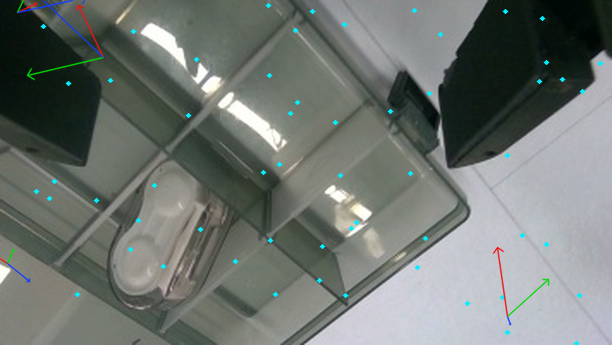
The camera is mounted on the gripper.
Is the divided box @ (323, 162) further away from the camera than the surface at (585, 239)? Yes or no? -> No
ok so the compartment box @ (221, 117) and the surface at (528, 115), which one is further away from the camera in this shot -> The compartment box @ (221, 117) is the farther one.
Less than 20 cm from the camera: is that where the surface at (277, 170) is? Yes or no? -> Yes
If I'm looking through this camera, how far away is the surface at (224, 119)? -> I'd estimate 16.3 cm.
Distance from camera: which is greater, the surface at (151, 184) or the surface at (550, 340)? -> The surface at (550, 340) is the farther one.
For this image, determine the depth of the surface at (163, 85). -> Approximately 15.6 cm.
